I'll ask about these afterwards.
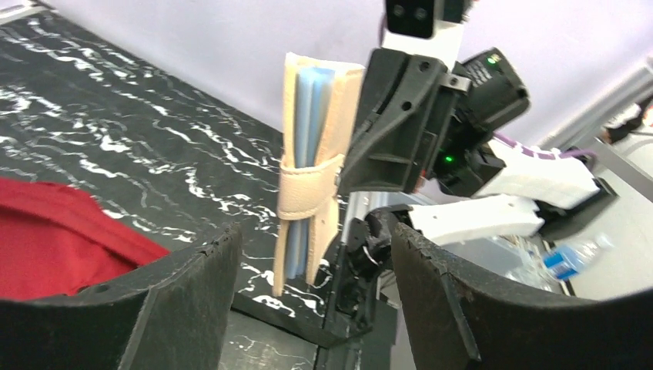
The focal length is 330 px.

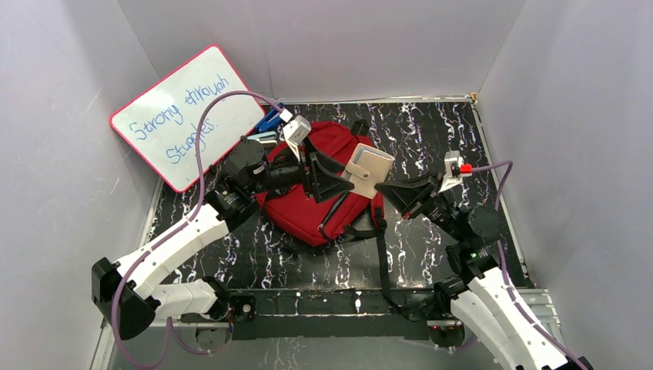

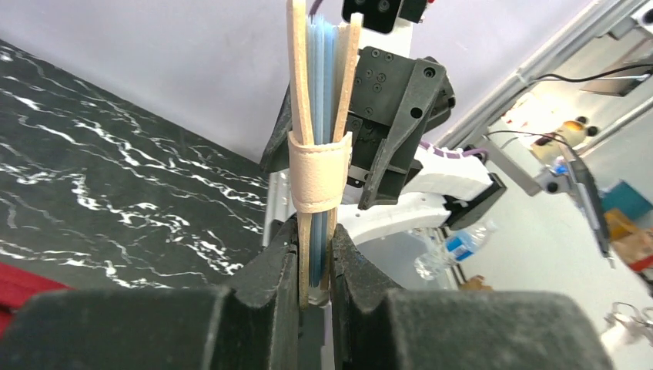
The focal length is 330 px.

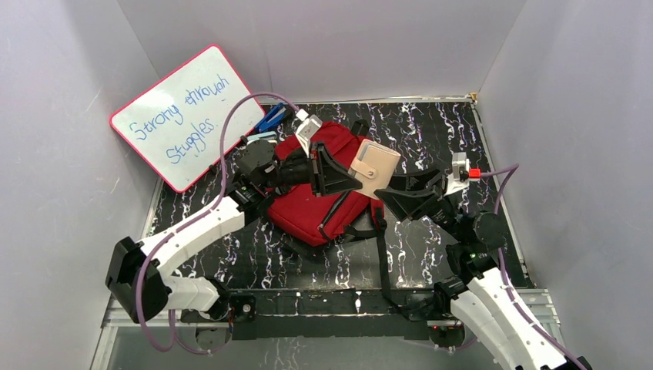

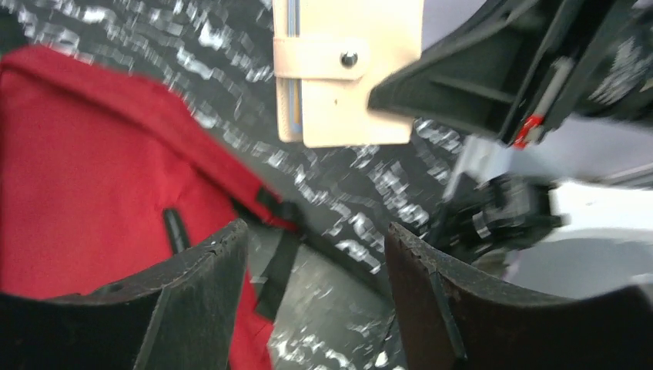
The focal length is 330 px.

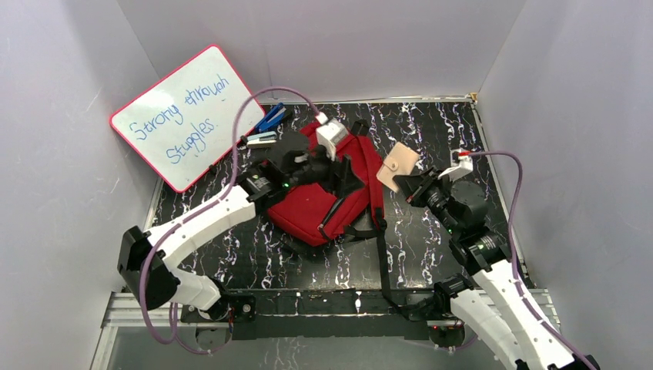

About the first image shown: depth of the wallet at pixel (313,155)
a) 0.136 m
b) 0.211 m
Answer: a) 0.136 m
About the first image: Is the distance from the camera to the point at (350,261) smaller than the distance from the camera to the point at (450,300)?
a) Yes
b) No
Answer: b) No
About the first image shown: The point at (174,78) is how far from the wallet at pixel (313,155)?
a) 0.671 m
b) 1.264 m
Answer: a) 0.671 m
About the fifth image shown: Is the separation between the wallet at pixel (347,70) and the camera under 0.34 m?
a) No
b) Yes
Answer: b) Yes
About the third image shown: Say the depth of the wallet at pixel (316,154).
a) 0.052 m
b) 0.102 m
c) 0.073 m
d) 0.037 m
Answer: b) 0.102 m
